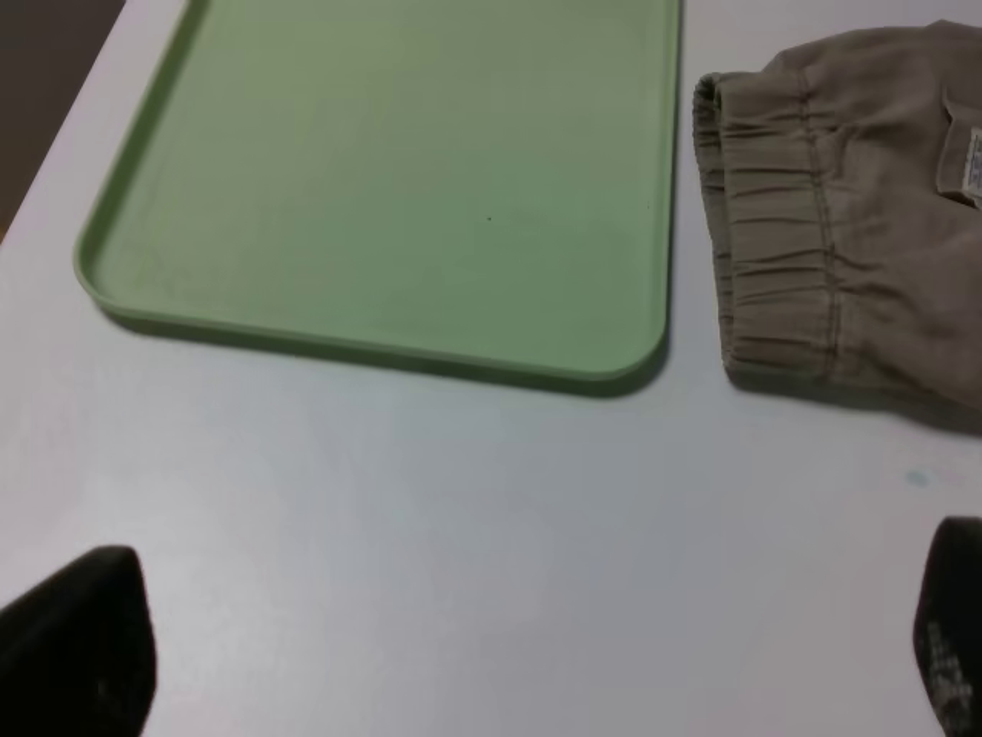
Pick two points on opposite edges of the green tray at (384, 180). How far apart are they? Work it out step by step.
Actual size ≈ 26.8 cm
Edges: (114, 170), (669, 193)
Size in the image = √((669 - 114)² + (193 - 170)²) = 555 px
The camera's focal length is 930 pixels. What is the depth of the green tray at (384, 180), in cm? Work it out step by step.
Depth = focal length · actual size / size in the image = 930 · 26.8 / 555 = 44.9 cm
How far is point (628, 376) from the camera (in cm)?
41.1
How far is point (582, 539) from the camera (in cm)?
36.9
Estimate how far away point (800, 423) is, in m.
0.404
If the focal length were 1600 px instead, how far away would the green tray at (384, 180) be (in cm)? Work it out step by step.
Depth = focal length · actual size / size in the image = 1600 · 26.8 / 555 = 77.3 cm
